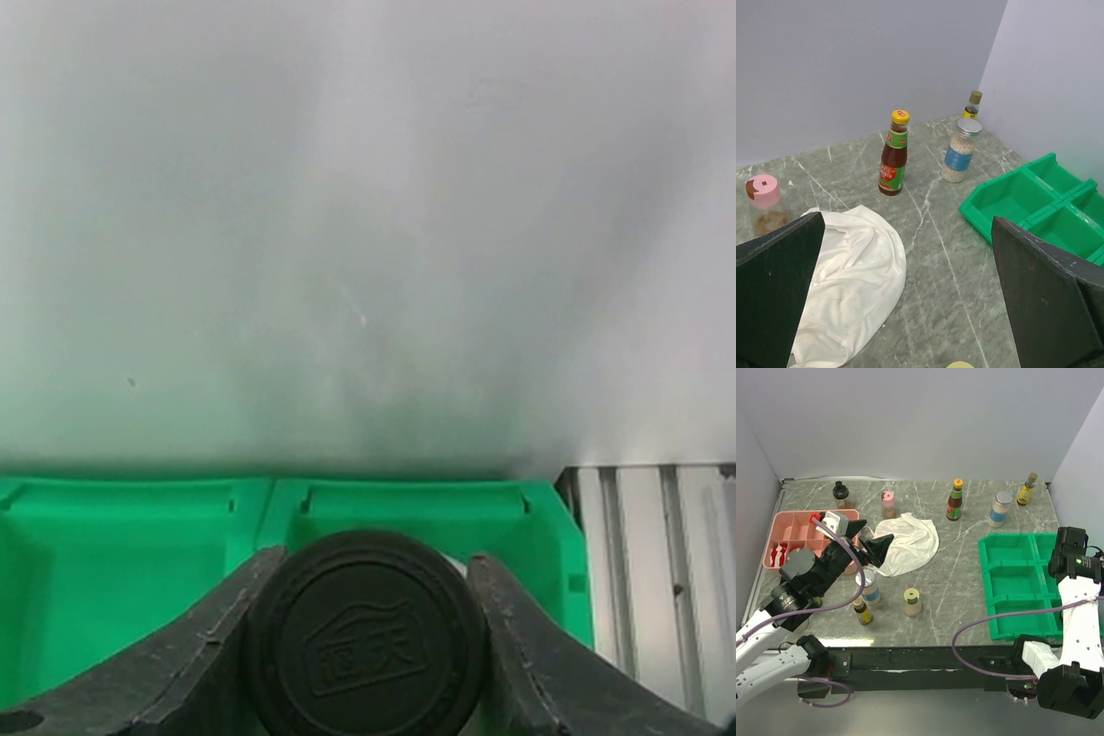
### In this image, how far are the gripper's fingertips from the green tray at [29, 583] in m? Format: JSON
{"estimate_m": 0.268}

